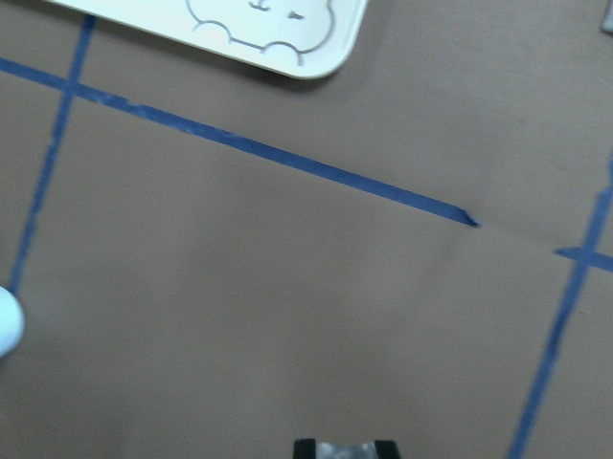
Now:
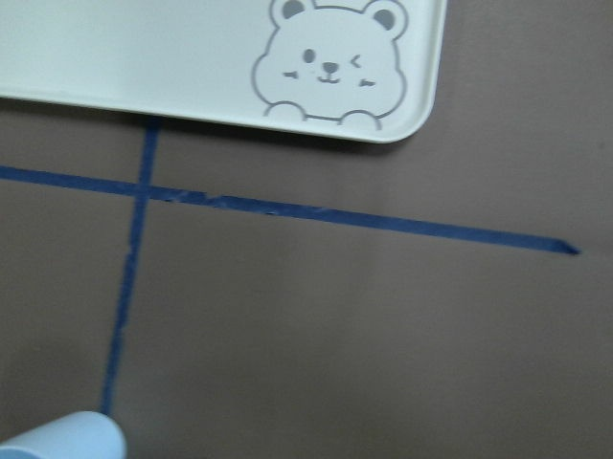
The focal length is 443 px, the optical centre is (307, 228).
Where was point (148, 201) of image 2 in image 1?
[75, 98]
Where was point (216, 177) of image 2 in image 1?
[139, 86]
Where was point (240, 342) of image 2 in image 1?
[137, 246]
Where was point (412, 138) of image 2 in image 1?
[330, 79]
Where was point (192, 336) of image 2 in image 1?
[95, 232]
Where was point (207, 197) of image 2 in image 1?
[129, 104]
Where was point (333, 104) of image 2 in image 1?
[260, 32]
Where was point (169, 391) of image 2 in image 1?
[68, 278]
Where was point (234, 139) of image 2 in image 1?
[161, 51]
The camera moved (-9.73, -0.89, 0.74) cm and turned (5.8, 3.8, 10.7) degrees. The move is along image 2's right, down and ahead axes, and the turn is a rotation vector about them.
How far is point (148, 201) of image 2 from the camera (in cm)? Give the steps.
Same point in image 1: (75, 98)
Lens distortion: small
Without the rotation = (75, 98) rotated by (-5.8, -3.8, -10.7) degrees = (25, 190)
Shift in x = 25 − 148 = -123 px
Pixels from centre = 25 − 307 = -282 px
Depth = (focal length × move right − pixels from centre × move ahead) / shift = (443 × (-9.73) − (-282) × 0.74) / (-123) = (-4310.39 − (-208.68)) / (-123) = -4101.71 / (-123) = 33.3 cm
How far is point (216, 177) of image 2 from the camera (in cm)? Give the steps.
Same point in image 1: (139, 86)
Lens distortion: small
Without the rotation = (139, 86) rotated by (-5.8, -3.8, -10.7) degrees = (89, 167)
Shift in x = 89 − 216 = -127 px
Pixels from centre = 89 − 307 = -218 px
Depth = (focal length × move right − pixels from centre × move ahead) / shift = (443 × (-9.73) − (-218) × 0.74) / (-127) = (-4310.39 − (-161.32)) / (-127) = -4149.07 / (-127) = 32.7 cm
